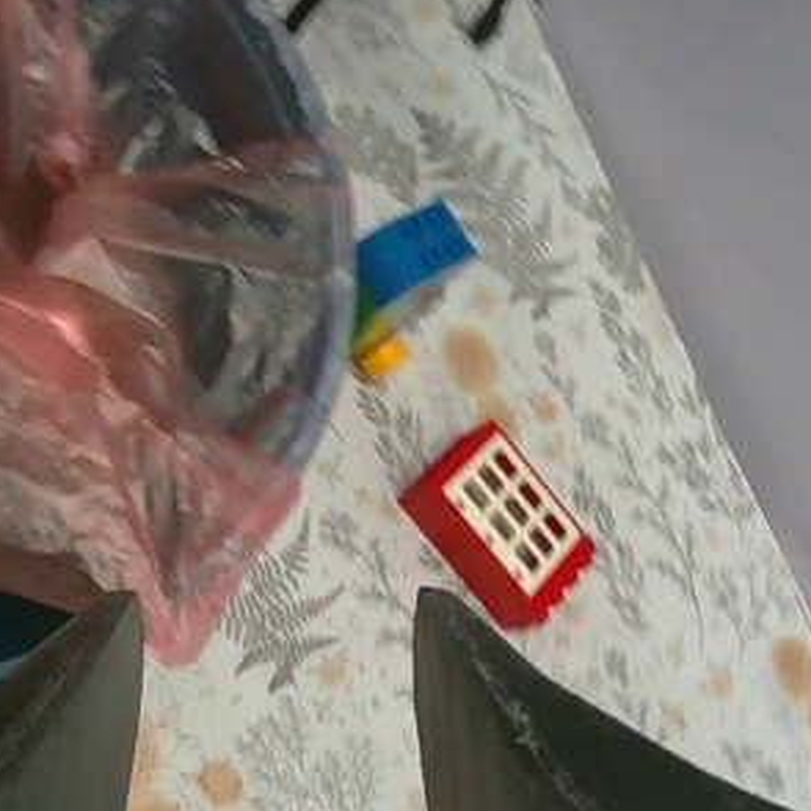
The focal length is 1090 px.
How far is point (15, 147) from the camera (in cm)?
30.3
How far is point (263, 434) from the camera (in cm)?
25.5
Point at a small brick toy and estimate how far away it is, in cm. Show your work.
Position in the image: (511, 539)
Edges: (441, 455), (561, 600)
Size in pixels = sqrt((561 - 441)^2 + (600 - 455)^2) = 188 px
Actual size: about 10.1 cm
Depth = focal length * actual size / size in pixels = 1090 * 10.1 / 188 = 58.6 cm
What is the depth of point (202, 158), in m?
0.30
